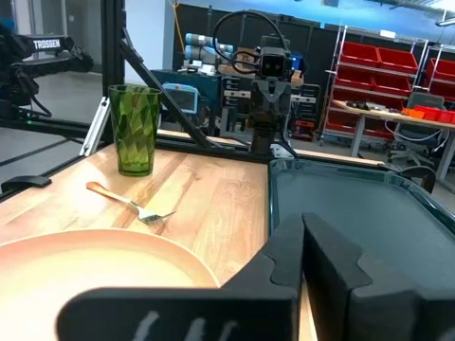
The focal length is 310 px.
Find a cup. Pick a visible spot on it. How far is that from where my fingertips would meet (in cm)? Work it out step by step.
Where the fingertips would meet: at (299, 223), depth ≈ 10.9 cm
Cup: at (134, 99), depth ≈ 49.9 cm
Ahead = object depth - fingertip depth = 49.9 - 10.9 = 39.0 cm
Right of the fingertips ≈ -23.2 cm
Down from the fingertips ≈ -13.5 cm
Total distance = sqrt(ahead^2 + right^2 + down^2) = sqrt(39.0^2 + (-23.2)^2 + (-13.5)^2) = 47.3 cm
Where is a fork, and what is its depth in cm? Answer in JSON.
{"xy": [149, 217], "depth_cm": 42.2}
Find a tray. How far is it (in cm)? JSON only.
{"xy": [370, 203], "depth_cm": 58.9}
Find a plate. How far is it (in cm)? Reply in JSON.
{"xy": [27, 275], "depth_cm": 29.4}
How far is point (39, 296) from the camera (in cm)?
27.3
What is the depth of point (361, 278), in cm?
6.0
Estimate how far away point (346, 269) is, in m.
0.065
